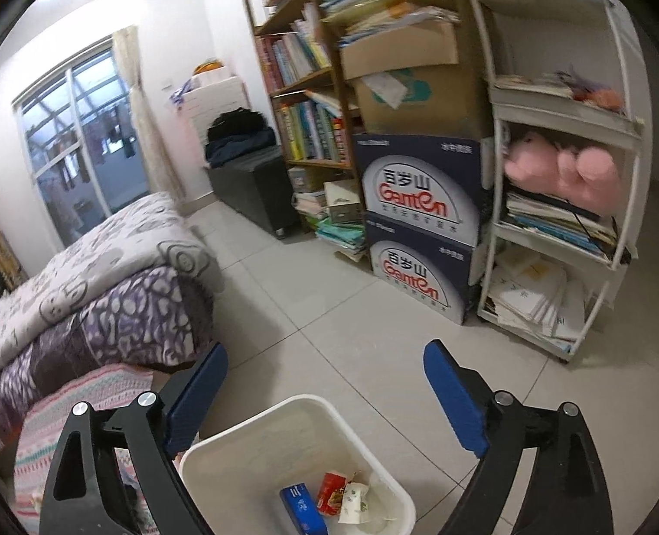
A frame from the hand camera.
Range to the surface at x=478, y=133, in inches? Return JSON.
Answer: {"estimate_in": 15.7}
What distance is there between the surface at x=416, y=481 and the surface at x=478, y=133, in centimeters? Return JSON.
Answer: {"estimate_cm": 66.5}
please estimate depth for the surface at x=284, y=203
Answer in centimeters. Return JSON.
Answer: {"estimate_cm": 118.9}
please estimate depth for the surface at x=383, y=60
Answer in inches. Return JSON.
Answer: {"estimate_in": 17.0}
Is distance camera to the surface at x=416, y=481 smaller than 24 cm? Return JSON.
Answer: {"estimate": false}
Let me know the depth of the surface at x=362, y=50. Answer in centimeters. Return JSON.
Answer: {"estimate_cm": 45.7}
